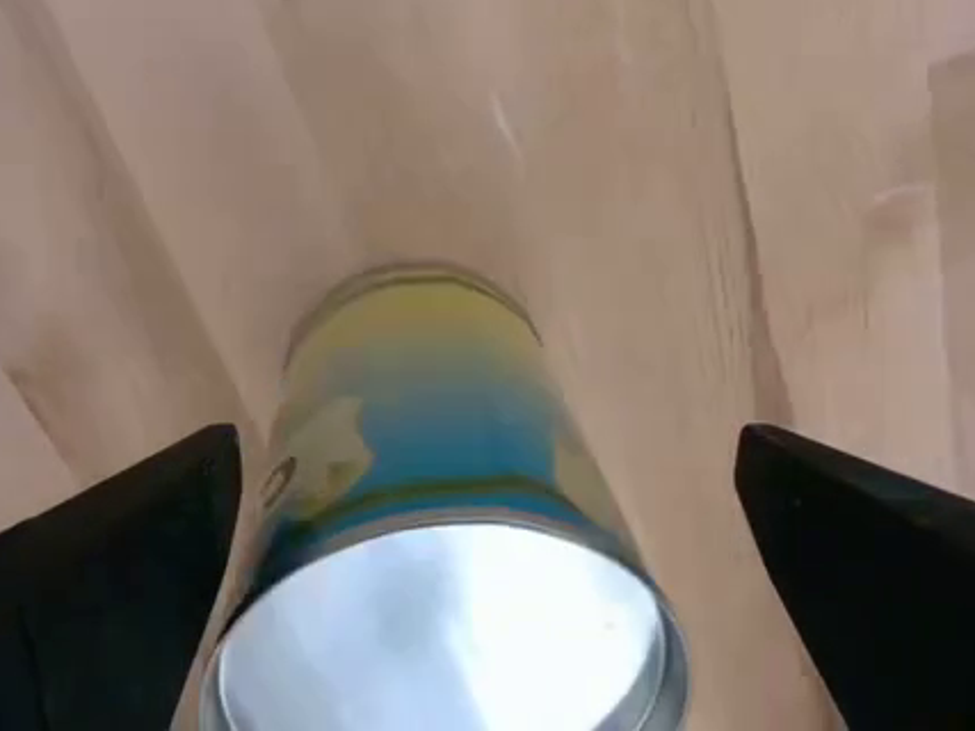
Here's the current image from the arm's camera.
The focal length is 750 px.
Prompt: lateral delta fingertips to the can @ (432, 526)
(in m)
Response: 0.010 m left

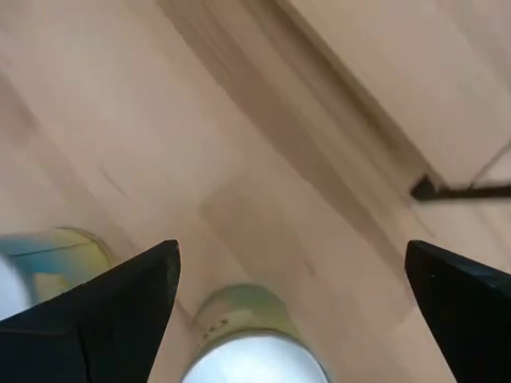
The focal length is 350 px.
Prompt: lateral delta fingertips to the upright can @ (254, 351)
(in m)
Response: 0.014 m left

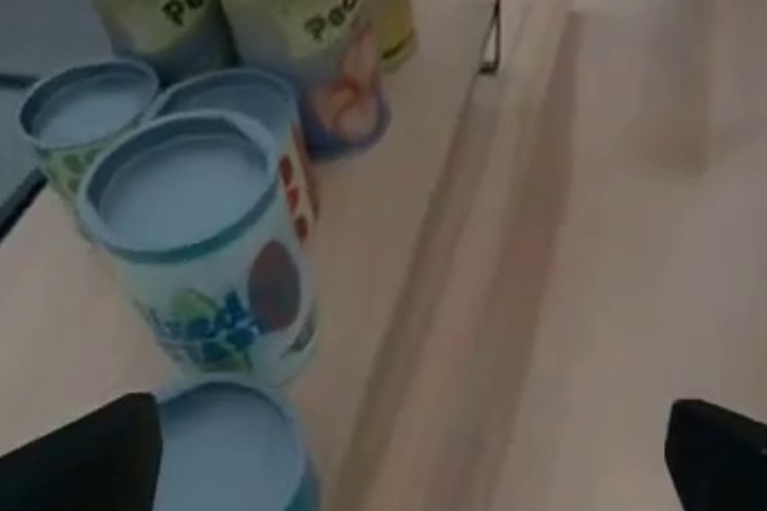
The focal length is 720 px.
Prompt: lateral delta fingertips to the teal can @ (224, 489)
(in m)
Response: 0.052 m left

